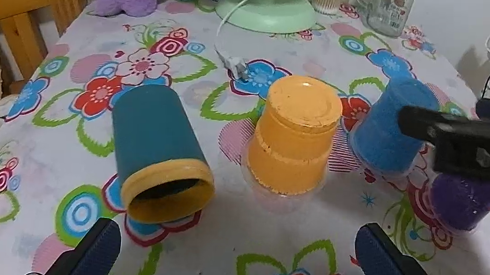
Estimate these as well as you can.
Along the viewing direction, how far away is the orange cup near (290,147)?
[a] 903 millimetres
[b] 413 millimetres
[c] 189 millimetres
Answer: c
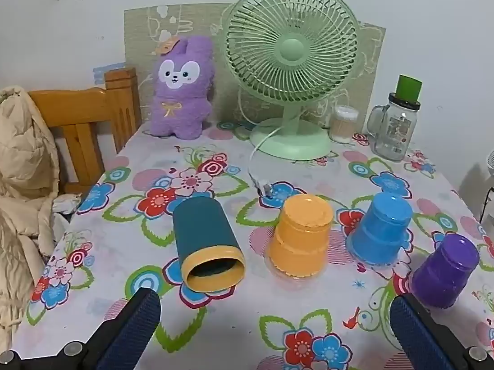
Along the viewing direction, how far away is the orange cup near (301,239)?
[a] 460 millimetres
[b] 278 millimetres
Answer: b
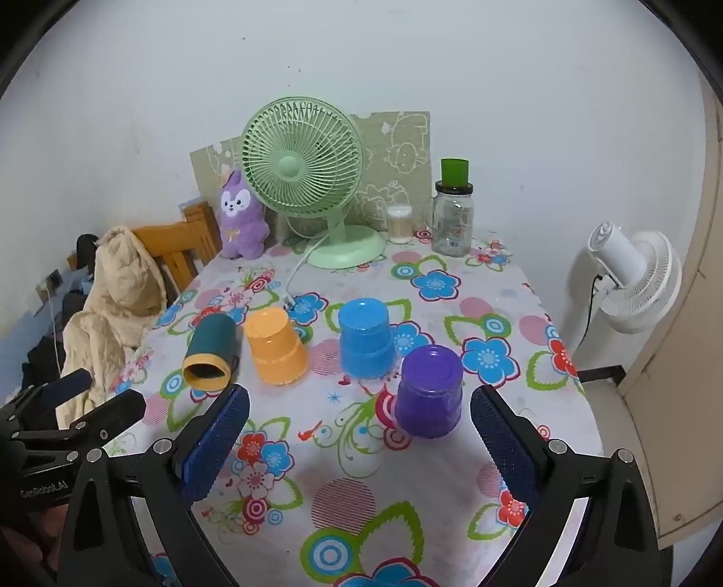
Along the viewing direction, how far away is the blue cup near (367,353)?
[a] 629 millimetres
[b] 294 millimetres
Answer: b
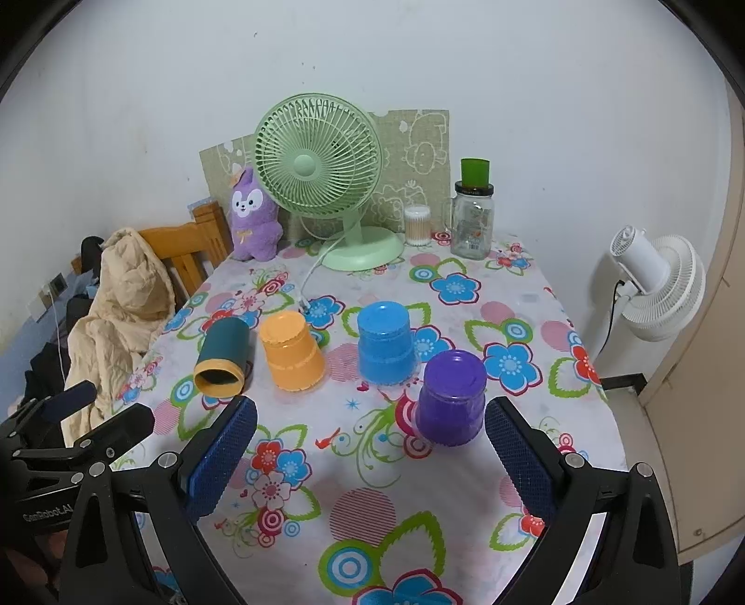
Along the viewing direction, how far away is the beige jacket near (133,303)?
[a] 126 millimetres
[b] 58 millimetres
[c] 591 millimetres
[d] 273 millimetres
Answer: c
